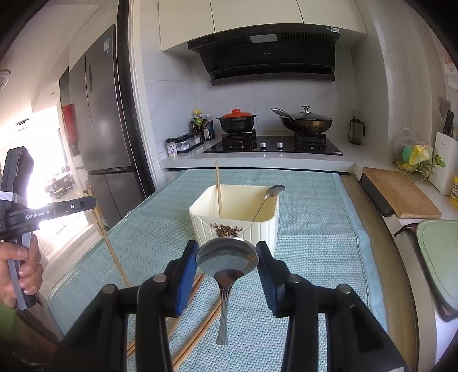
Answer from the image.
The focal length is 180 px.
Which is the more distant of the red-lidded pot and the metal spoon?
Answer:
the red-lidded pot
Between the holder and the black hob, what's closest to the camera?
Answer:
the holder
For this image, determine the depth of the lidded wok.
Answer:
75.9 centimetres
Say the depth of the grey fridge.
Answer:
86.2 centimetres
